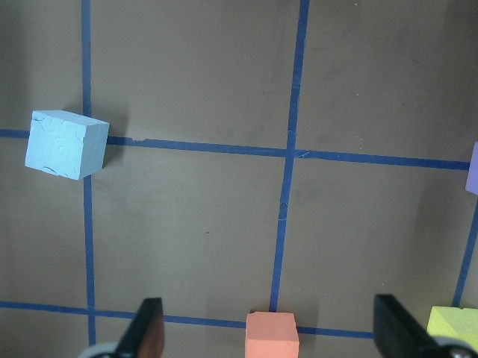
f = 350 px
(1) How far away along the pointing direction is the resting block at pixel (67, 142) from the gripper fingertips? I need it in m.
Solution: Estimated 0.208 meters.
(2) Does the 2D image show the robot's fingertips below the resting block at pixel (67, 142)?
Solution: Yes.
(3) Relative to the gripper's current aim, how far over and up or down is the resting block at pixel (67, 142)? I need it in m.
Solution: It needs 0.194 meters to the left and 0.076 meters up.
